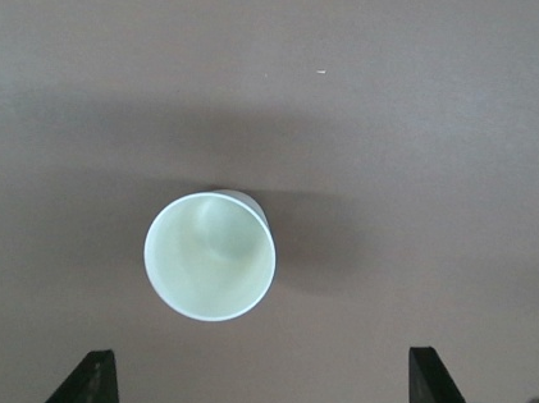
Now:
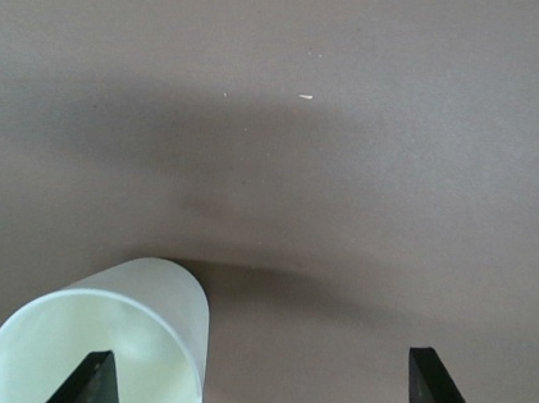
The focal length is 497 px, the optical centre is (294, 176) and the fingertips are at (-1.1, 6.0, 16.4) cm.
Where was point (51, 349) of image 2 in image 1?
[174, 244]
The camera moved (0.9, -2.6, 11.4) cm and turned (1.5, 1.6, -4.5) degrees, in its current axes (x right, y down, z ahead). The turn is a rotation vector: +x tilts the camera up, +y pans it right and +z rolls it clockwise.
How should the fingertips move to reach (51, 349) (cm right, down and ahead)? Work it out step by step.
Same point in image 1: (174, 244)
Lens distortion: small
Corrected for the turn = (174, 244) rotated by (-1.5, -1.6, 4.5) degrees = (153, 248)
Parallax in x = 153 − 51 = 102 px
Pixels from centre = 153 − 294 = -141 px
Depth = (focal length × move right − pixels from centre × move ahead) / parallax = (497 × 0.9 − (-141) × 11.4) / 102 = (447.3 − (-1607.4)) / 102 = 2054.7 / 102 = 20.1 cm
Right of the camera ≈ -10.0 cm
Down from the camera ≈ 7.2 cm
Offset = (right, down, depth) − fingertips = (-10.0, 7.2, 20.1) − (-1.1, 6.0, 16.4) = (-8.9, 1.2, 3.7) cm
Between the fingers? no
